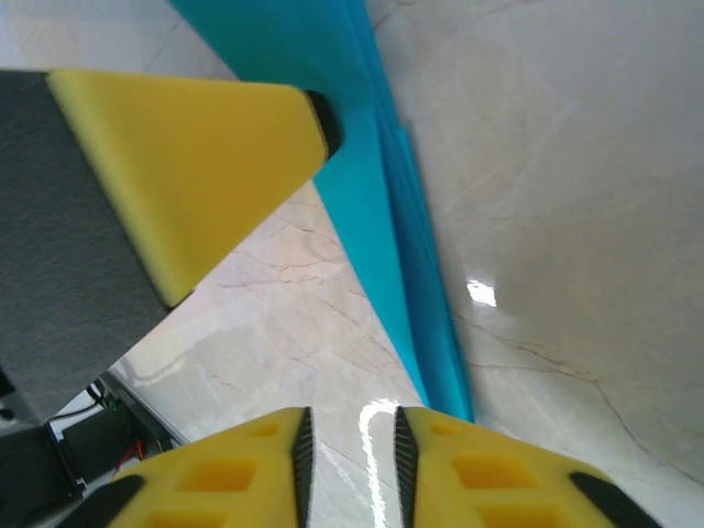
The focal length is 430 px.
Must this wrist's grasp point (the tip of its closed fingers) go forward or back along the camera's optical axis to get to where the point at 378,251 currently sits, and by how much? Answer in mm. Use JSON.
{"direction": "forward", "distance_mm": 23}

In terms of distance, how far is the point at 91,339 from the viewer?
0.221 ft

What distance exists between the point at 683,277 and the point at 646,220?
0.43 inches

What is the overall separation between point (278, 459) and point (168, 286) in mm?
32

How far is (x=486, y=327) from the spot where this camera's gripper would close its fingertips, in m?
0.039

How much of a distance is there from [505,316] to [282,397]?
12.7cm

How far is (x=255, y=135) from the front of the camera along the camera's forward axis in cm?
7.2

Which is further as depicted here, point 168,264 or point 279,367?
point 279,367

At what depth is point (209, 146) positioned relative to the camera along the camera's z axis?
0.216 feet

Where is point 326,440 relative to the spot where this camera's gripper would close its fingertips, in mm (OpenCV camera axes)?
(-10, 38, 86)

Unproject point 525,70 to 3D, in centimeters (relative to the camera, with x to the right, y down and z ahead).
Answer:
(3.2, -3.5, 7.7)

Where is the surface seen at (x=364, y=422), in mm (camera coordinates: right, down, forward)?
(6, 56, 154)

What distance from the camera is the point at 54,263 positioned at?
6.2 centimetres

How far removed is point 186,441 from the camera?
0.357 metres

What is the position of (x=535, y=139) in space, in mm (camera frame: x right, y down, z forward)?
(35, -24, 80)

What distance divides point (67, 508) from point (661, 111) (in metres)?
0.500

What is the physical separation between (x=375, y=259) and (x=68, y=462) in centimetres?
43.8

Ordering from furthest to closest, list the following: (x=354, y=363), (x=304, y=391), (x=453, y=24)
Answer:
1. (x=304, y=391)
2. (x=354, y=363)
3. (x=453, y=24)

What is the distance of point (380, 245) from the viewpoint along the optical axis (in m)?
0.115

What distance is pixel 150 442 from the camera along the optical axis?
0.426 metres

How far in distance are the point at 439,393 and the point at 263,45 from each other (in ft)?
0.340

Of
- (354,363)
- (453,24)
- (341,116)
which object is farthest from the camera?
(354,363)

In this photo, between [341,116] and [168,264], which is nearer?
[168,264]

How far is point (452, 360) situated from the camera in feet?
0.360

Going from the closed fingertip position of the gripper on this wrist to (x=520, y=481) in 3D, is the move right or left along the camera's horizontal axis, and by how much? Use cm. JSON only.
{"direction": "right", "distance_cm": 2.6}

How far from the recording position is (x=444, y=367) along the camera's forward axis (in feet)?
0.369

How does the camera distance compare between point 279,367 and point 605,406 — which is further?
point 279,367
